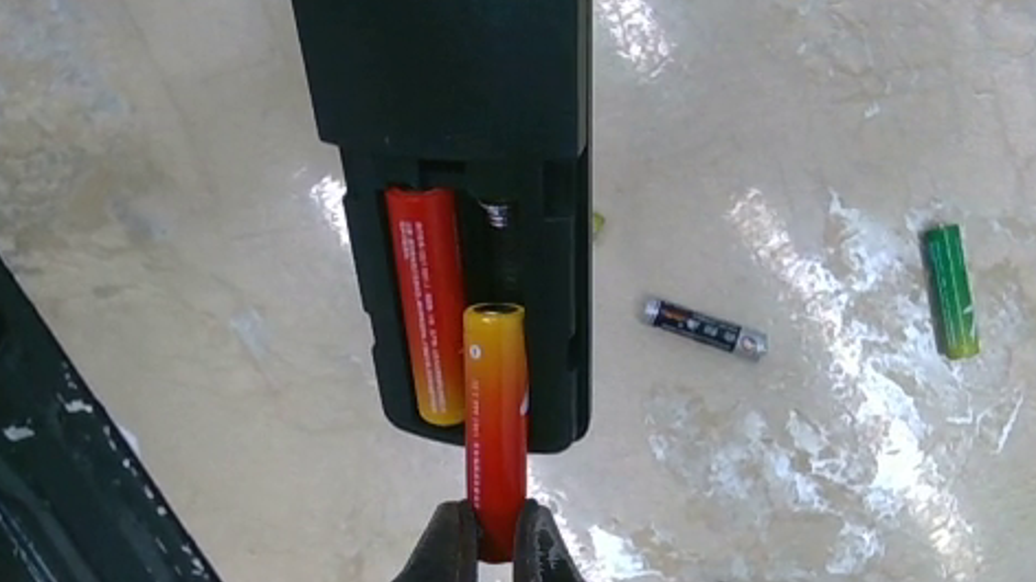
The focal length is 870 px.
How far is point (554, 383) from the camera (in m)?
0.139
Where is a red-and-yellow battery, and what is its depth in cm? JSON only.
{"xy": [494, 396], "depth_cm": 13.1}
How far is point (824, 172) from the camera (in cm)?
28.4
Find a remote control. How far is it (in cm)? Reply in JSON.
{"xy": [448, 56], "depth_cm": 10.8}
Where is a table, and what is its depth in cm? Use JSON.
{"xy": [883, 56], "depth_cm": 27.5}
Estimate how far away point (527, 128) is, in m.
0.111
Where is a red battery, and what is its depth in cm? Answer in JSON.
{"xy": [420, 295], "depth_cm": 13.2}
